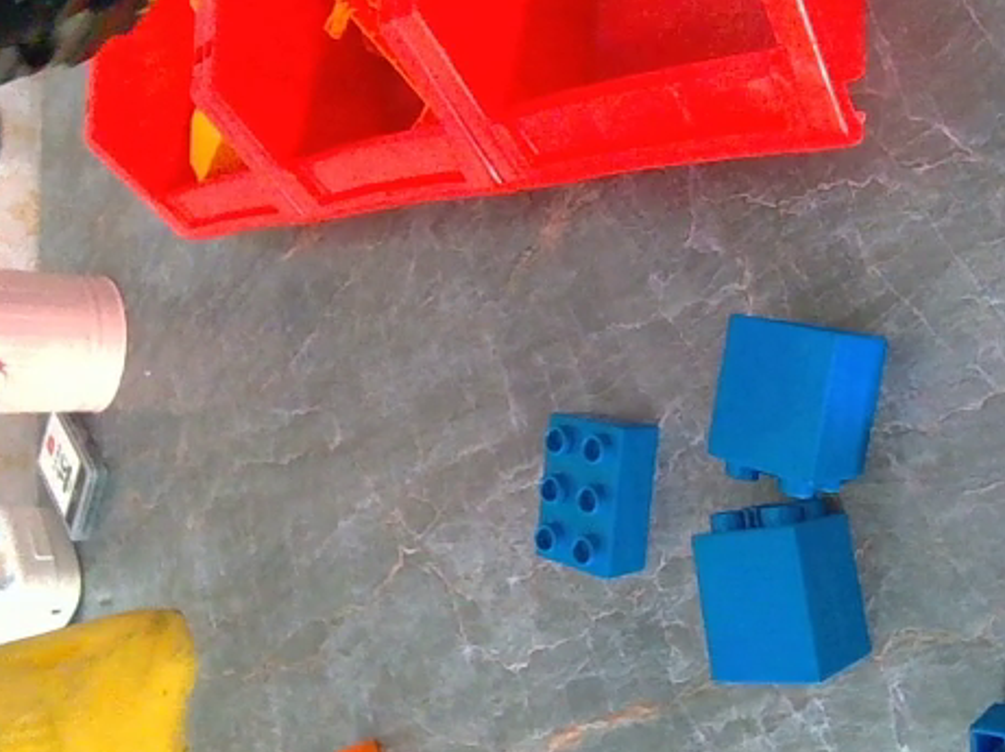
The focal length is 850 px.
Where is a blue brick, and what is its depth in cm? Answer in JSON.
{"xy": [775, 563], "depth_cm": 21.4}
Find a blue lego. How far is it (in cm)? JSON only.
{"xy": [798, 384], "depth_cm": 21.3}
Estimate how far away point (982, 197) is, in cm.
21.8
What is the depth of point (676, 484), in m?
0.27
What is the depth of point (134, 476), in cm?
52.8
